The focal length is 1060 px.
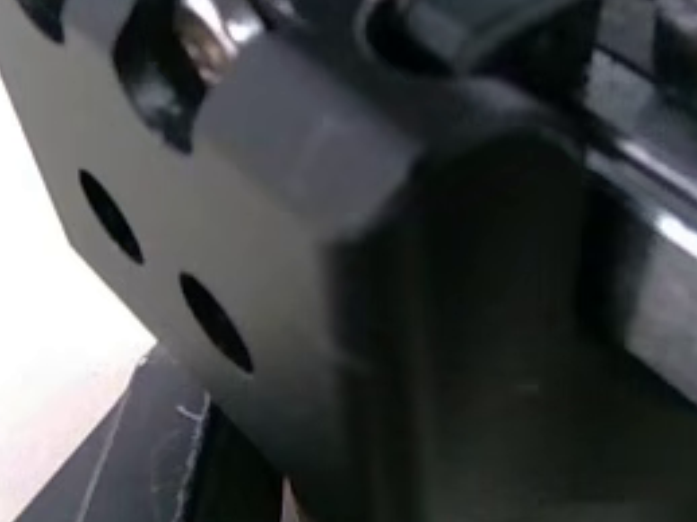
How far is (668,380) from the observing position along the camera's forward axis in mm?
51

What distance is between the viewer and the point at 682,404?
57 mm

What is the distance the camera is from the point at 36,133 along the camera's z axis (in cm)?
6.6

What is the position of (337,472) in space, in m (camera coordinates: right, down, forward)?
(0.000, 0.010, 0.053)

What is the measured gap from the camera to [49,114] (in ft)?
0.204

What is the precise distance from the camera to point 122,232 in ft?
0.212

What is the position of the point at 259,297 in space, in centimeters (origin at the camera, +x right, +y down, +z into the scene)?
(-0.4, 0.2, 5.3)

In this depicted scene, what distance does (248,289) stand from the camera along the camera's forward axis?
0.175 feet

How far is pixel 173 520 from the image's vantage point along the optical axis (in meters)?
0.064

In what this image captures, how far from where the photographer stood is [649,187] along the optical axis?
0.047m

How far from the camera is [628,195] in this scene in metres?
0.047
